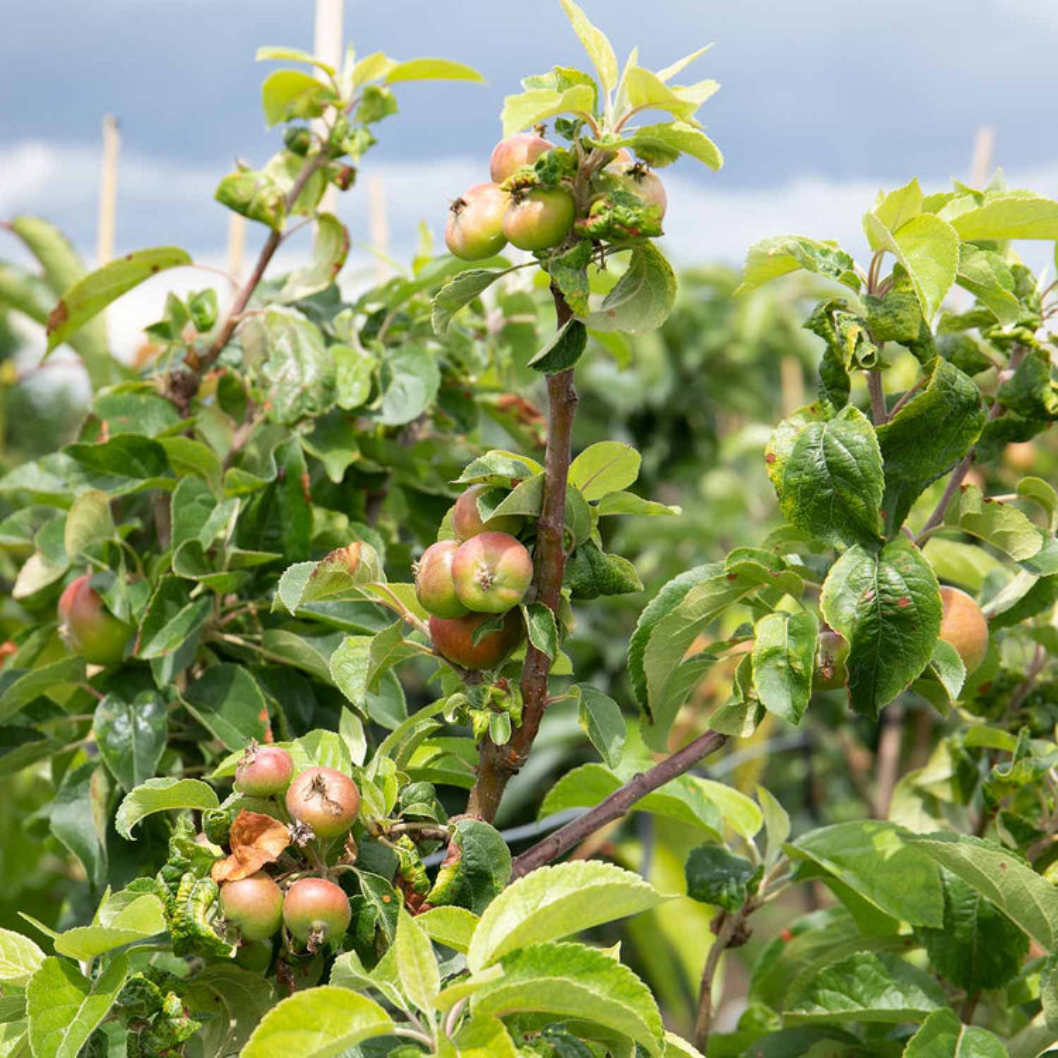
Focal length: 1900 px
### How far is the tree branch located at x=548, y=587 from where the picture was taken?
28.4 inches.

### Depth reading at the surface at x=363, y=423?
44.0 inches.

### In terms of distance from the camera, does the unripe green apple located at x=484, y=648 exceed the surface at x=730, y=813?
No.

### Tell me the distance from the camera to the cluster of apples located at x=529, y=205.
26.9 inches.

